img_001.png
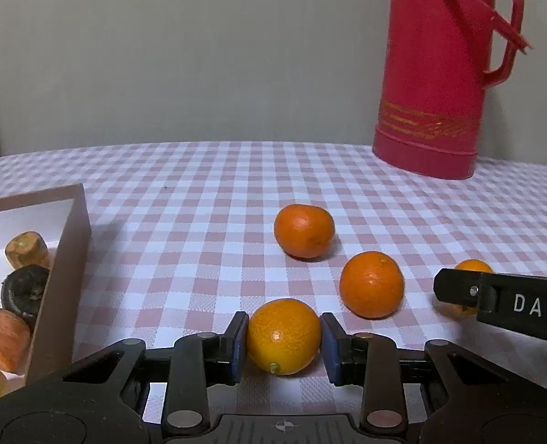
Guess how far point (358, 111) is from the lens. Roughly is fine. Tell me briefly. 0.50 m from the camera.
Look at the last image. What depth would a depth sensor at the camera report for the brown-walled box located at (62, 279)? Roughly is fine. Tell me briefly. Depth: 0.16 m.
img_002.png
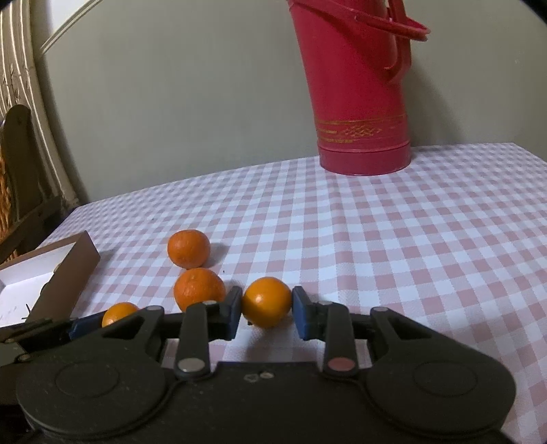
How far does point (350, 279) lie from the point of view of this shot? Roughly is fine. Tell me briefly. Maybe 0.18 m.
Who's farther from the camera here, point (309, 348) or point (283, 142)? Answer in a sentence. Point (283, 142) is farther.
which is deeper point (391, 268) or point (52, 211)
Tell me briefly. Farther: point (52, 211)
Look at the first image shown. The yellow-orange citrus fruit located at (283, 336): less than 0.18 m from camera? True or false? True.
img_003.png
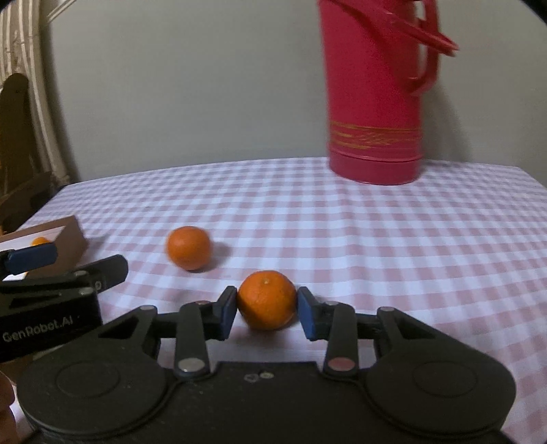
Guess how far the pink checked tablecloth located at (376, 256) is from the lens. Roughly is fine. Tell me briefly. About 0.20 m.
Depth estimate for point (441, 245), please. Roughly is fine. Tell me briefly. 0.20 m, roughly.
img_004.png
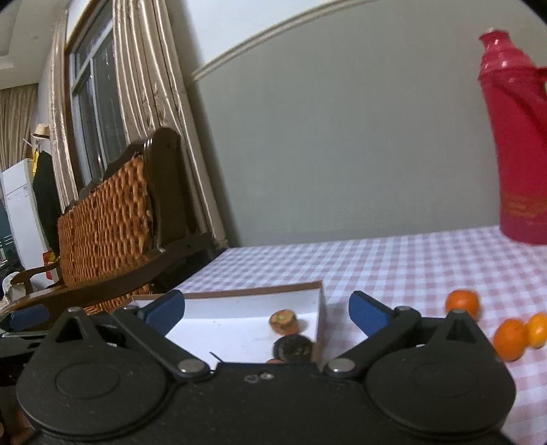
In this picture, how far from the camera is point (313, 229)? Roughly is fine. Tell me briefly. Maybe 0.62 m.
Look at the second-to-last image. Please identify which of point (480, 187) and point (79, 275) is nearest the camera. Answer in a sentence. Point (79, 275) is closer to the camera.
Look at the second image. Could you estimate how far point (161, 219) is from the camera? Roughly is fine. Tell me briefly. Roughly 0.36 m from the viewpoint.
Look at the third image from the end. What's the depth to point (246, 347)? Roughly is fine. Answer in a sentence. It's about 0.15 m away.
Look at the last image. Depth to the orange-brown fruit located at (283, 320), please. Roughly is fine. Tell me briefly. Somewhere near 0.28 m.
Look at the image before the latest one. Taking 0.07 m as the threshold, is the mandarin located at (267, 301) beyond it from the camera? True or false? True.
